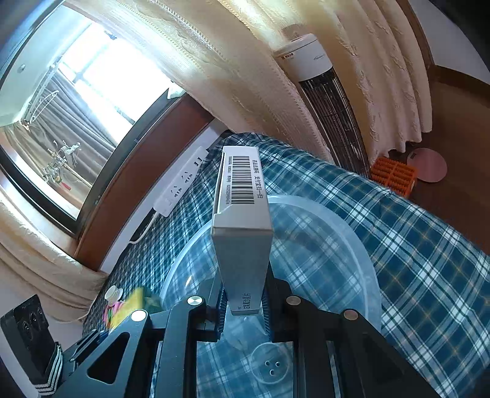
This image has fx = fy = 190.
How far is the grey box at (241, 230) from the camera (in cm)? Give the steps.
Real size: about 1.9 cm
Endpoints: (211, 230), (273, 230)
Size in pixels = 273 - 211 = 62 px
Distance from the camera = focal length * real size / size in pixels = 190 * 1.9 / 62 = 5.8 cm
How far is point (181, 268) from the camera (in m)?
0.21
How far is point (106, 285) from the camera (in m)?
0.54
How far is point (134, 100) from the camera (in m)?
1.44
